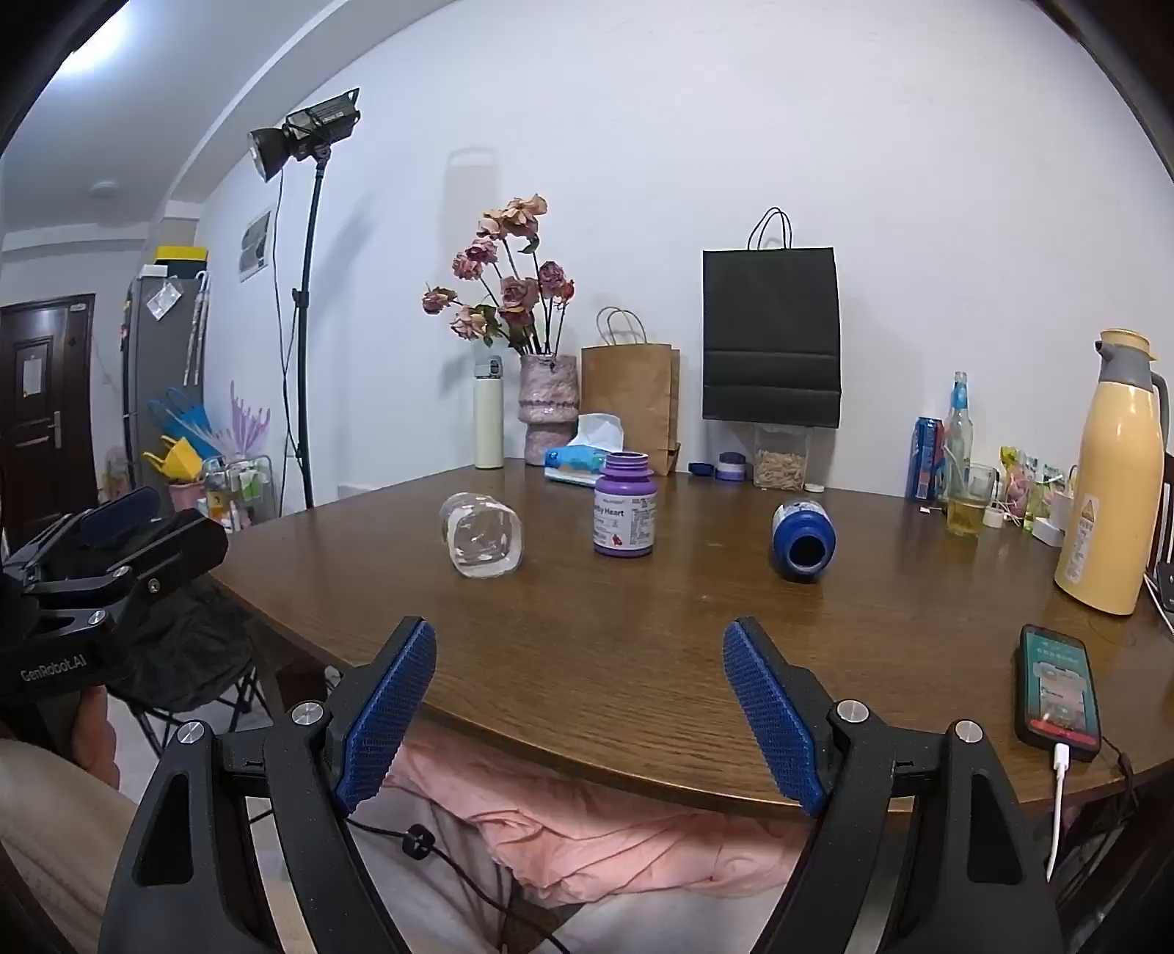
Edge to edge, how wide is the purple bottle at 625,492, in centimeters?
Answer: 6.1 centimeters, roughly.
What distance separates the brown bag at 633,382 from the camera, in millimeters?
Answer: 901 millimeters or so.
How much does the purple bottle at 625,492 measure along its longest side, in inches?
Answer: Roughly 4.1 inches.
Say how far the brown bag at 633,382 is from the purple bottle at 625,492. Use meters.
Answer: About 0.523 meters, straight-line.
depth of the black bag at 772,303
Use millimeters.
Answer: 689 millimeters, roughly.
